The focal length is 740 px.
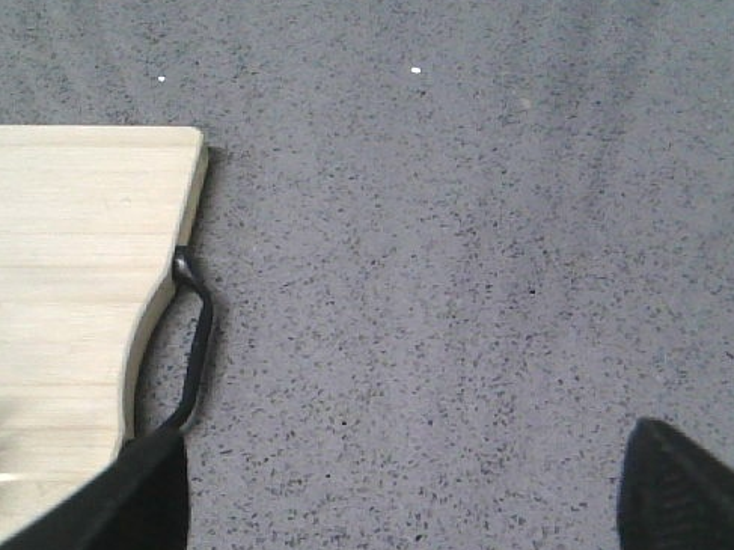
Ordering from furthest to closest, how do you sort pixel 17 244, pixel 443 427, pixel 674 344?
pixel 17 244 > pixel 674 344 > pixel 443 427

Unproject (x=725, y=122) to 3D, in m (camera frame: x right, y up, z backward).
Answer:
(0.207, 0.088, -0.416)

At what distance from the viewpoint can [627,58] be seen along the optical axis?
0.460m

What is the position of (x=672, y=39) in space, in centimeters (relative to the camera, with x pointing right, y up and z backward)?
(19.8, 15.3, -47.1)

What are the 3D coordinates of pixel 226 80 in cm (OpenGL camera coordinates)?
(-8.4, 11.8, -45.6)

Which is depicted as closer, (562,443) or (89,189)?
(562,443)

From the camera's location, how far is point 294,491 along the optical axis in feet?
0.936

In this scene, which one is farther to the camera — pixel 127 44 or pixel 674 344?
pixel 127 44

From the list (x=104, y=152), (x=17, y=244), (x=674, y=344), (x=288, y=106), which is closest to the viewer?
(x=674, y=344)

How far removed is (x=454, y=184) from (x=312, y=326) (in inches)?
4.54

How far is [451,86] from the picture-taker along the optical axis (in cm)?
44.6

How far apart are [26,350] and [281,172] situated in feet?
0.507

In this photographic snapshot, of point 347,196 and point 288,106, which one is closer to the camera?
point 347,196

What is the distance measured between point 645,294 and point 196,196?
0.226 meters

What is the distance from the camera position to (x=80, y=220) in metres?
0.357

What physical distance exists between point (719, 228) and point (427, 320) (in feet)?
0.524

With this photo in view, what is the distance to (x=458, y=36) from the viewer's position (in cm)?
47.9

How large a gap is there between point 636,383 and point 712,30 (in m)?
0.288

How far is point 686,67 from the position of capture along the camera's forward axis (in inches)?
17.76

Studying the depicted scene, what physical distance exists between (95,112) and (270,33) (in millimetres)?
123

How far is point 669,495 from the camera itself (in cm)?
9.5

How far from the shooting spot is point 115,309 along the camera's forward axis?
32.3cm

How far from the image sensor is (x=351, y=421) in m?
0.304
